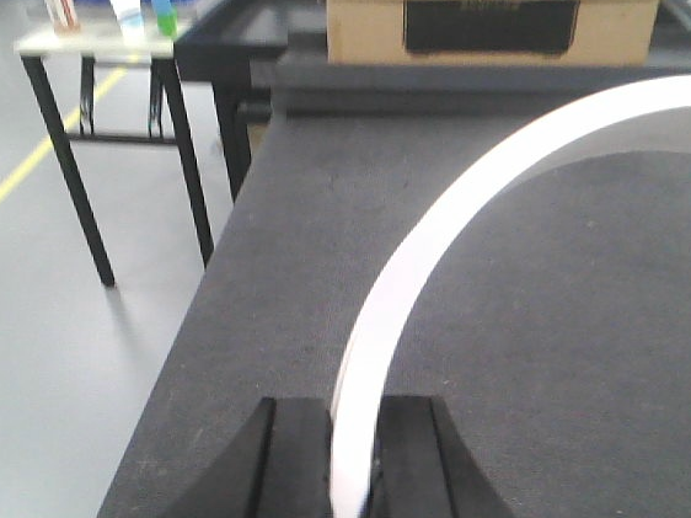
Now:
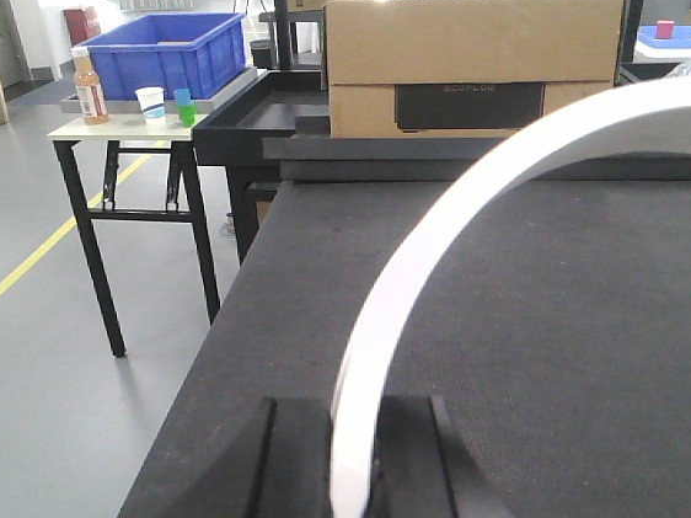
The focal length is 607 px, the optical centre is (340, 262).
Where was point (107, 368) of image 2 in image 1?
[97, 299]
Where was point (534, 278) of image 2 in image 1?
[558, 243]
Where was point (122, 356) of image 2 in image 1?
[111, 286]
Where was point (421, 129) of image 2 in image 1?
[433, 53]
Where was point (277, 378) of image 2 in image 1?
[268, 367]
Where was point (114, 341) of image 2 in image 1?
[103, 271]
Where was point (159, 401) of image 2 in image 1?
[151, 333]
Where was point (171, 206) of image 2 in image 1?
[154, 127]
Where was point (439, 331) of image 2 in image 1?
[451, 310]
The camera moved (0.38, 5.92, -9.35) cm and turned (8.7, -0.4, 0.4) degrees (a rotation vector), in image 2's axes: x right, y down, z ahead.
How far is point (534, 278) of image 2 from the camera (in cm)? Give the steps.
In image 1: (558, 243)
Lens distortion: small
Without the rotation = (558, 243) rotated by (-8.7, 0.4, -0.4) degrees = (564, 334)
Shift in y = 334 − 278 = 56 px
Pixels from centre = 334 − 262 = 72 px
Depth = (focal length × move down − pixels from centre × move ahead) ÷ shift = (607 × 5.92 − 72 × (-9.35)) ÷ 56 = (3593.44 − (-673.2)) ÷ 56 = 4266.64 ÷ 56 = 76.2 cm
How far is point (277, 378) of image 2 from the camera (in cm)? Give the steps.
In image 1: (268, 367)
Lens distortion: small
Without the rotation = (268, 367) rotated by (-8.7, 0.4, -0.4) degrees = (271, 466)
Shift in y = 466 − 378 = 88 px
Pixels from centre = 466 − 262 = 204 px
Depth = (focal length × move down − pixels from centre × move ahead) ÷ shift = (607 × 5.92 − 204 × (-9.35)) ÷ 88 = (3593.44 − (-1907.4)) ÷ 88 = 5500.84 ÷ 88 = 62.5 cm
